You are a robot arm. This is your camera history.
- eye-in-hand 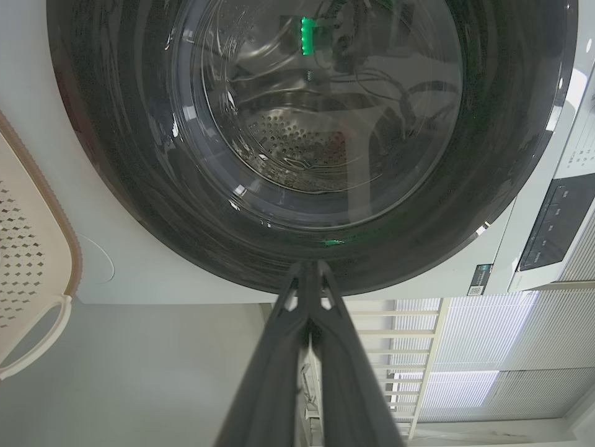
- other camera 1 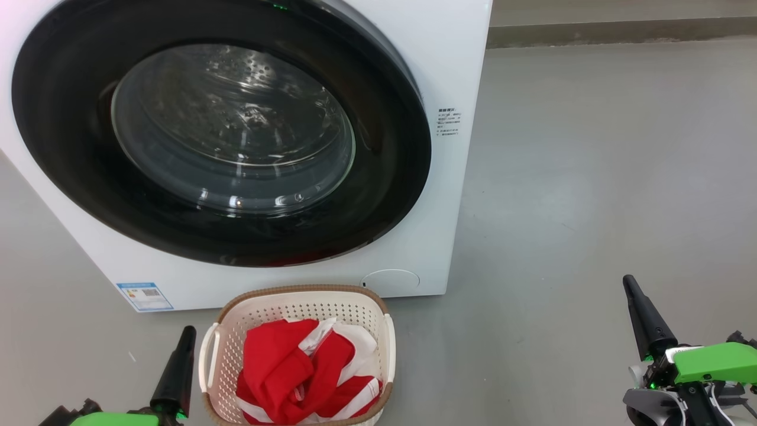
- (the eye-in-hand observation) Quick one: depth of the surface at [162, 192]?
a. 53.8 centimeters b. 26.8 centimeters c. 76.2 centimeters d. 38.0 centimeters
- d.
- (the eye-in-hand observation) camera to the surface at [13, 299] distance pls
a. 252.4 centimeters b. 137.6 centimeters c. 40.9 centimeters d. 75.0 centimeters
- c.
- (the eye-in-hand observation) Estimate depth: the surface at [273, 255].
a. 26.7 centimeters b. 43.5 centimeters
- b.
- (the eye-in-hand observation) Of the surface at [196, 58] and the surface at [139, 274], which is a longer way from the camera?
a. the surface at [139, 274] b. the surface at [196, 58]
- a.
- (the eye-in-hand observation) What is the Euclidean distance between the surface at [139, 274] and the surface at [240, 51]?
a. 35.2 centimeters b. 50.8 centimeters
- a.
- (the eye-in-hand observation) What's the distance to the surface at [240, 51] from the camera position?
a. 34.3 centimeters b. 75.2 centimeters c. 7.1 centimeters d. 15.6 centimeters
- a.
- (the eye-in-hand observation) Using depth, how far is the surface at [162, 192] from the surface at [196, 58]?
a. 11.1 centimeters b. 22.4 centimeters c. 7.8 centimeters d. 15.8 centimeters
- d.
